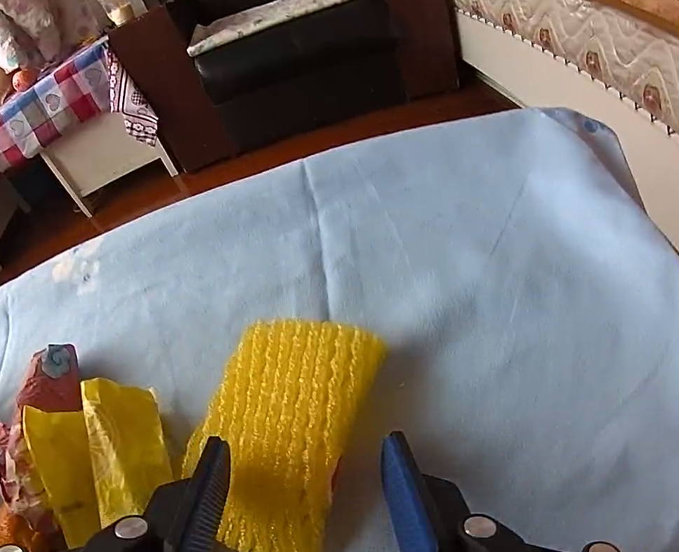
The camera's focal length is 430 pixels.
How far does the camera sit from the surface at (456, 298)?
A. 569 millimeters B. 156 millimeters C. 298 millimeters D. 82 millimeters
B

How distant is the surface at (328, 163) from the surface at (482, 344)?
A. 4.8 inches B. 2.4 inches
A

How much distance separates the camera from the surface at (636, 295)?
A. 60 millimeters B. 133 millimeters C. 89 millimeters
B

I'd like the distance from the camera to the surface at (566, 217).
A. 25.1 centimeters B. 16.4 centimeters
B

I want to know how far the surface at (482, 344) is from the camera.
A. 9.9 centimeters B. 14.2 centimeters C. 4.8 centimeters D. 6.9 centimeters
B

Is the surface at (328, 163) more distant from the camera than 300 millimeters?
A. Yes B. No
B

